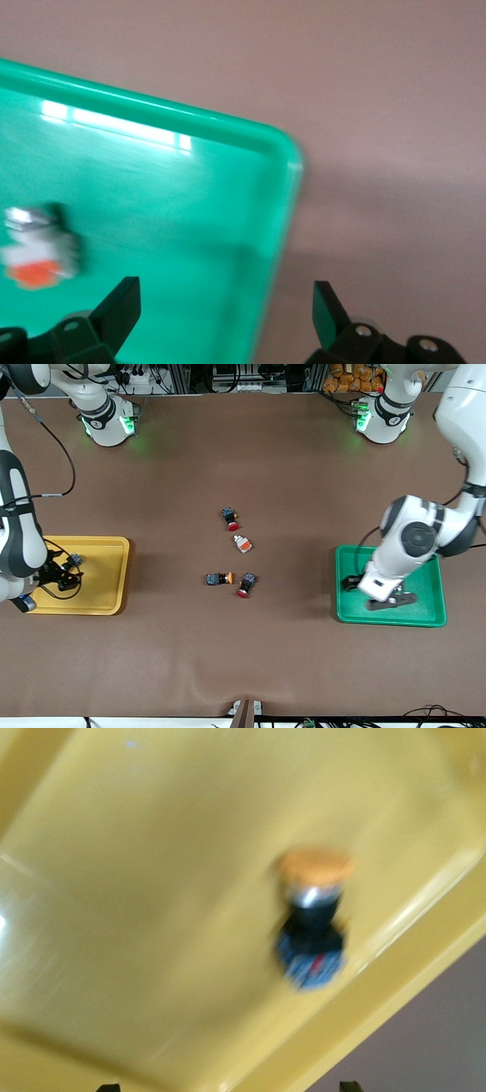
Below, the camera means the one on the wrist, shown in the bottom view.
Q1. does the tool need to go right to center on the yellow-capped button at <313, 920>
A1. yes

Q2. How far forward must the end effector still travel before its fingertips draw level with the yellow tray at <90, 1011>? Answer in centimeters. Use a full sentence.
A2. To be level with the yellow tray at <90, 1011>, the gripper must still advance 6.6 cm.

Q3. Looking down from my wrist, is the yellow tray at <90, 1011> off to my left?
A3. yes

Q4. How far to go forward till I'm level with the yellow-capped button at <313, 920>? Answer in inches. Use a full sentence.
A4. The fingertips would draw level with the yellow-capped button at <313, 920> after a forward move of 1.7 in.

